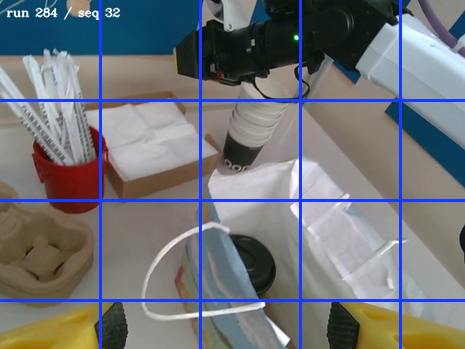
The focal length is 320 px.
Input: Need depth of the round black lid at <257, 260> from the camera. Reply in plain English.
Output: 0.402 m.
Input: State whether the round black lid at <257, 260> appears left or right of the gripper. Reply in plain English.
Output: Easy: right.
